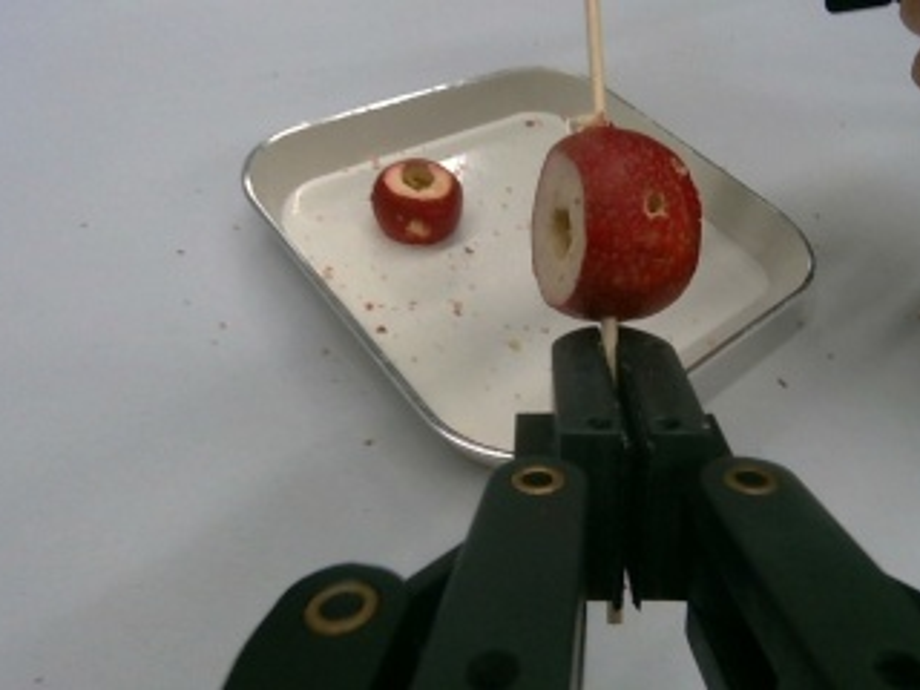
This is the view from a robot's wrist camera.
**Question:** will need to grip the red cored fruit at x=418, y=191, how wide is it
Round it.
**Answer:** 0.03 m

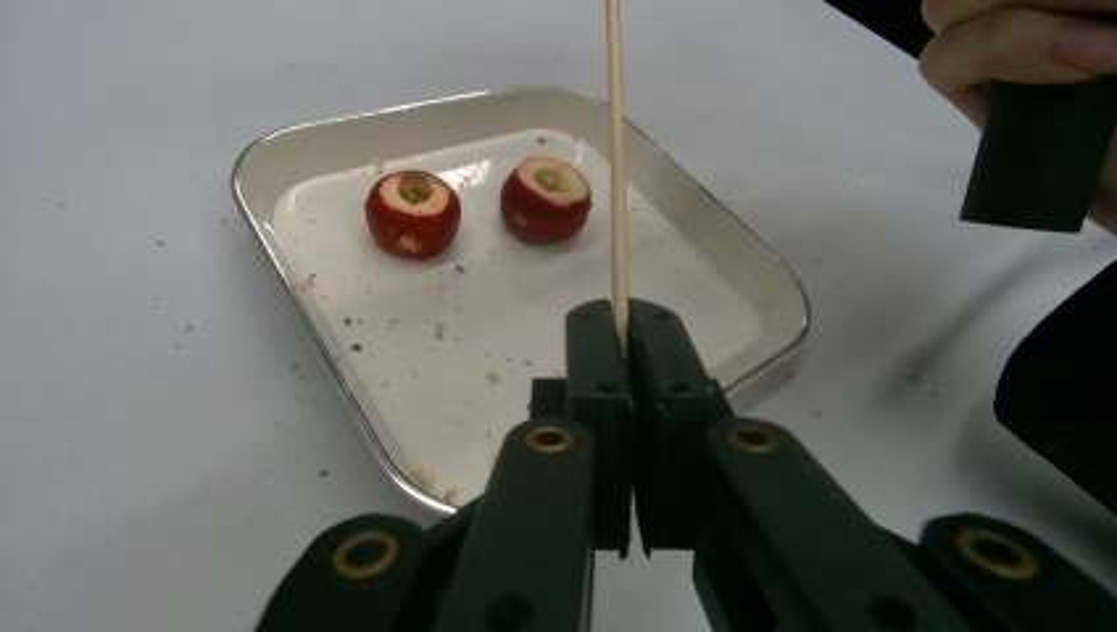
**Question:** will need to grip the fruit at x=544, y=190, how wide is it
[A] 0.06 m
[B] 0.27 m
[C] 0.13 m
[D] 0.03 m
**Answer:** [D]

